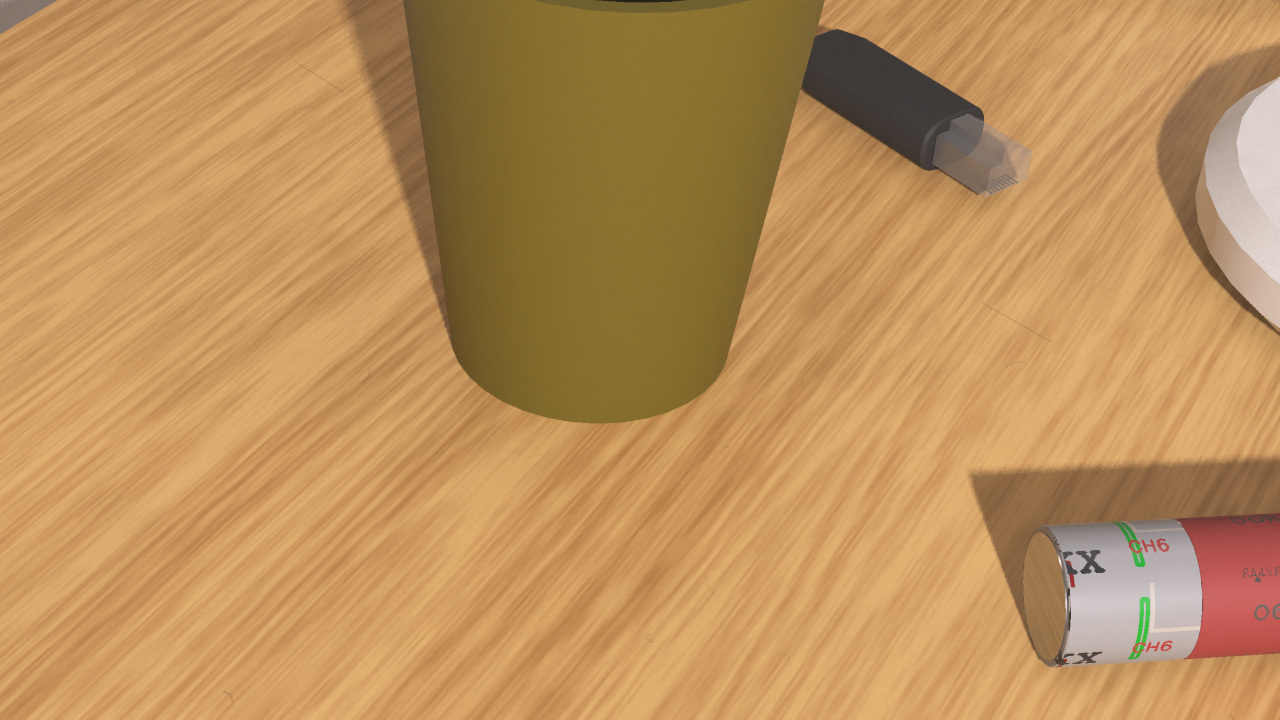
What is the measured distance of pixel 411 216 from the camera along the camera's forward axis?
16.61 inches

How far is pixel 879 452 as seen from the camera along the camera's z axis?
1.232 ft

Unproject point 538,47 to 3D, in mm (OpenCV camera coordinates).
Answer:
(-15, -45, 325)

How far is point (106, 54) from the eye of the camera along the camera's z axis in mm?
461

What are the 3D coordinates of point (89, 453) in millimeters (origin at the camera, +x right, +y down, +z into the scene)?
(-88, 15, 363)

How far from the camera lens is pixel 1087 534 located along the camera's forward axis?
33.1cm

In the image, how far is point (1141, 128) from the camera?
465 millimetres

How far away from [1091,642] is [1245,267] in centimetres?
10.9

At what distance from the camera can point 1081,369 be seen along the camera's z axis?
39.7 centimetres

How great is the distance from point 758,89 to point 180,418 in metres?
0.111

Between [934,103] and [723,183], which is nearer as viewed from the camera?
[723,183]

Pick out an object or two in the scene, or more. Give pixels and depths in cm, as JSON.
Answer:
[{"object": "plug", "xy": [912, 113], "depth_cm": 44.2}]

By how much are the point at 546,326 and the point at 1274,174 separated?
0.147 m

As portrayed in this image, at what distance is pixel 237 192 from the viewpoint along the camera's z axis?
425 mm

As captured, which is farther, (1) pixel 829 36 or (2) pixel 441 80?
(1) pixel 829 36

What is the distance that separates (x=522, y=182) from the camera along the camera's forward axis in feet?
1.127

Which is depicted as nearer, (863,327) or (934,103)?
(863,327)

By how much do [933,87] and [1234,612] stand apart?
153 millimetres
